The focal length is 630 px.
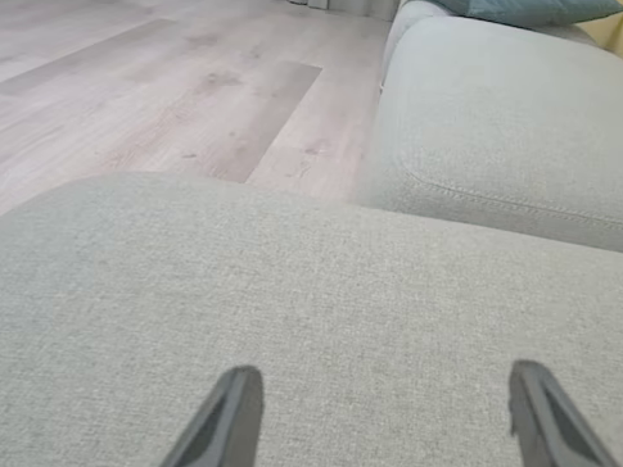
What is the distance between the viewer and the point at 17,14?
251.2cm

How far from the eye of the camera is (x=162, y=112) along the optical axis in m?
1.751

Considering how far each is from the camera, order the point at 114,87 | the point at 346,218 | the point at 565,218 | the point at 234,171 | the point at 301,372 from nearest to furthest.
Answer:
the point at 301,372 → the point at 346,218 → the point at 565,218 → the point at 234,171 → the point at 114,87

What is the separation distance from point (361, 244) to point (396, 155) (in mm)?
326

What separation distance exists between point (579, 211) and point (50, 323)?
50.5 cm

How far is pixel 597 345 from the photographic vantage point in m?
0.314

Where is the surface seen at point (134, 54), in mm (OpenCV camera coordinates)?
(-570, -575, 2221)

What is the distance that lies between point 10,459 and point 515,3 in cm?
163.5

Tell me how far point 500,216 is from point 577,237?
8.5 cm

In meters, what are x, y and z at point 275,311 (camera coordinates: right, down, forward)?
(-0.018, 0.040, 0.320)

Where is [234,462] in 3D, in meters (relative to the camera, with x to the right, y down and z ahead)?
(-0.011, 0.032, 0.086)

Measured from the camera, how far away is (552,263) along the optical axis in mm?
411

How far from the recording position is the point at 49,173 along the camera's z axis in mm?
1322

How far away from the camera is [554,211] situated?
2.020 feet

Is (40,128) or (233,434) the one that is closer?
(233,434)

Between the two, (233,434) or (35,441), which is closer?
(233,434)

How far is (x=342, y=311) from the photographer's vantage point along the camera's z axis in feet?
1.064

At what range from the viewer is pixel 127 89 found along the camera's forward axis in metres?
1.886

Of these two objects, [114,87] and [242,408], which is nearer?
[242,408]

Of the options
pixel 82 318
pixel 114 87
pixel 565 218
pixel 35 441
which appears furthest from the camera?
pixel 114 87

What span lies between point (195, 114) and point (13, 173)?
0.581 metres

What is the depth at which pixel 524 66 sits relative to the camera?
1.084 m

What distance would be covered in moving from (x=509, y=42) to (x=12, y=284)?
1.151 meters
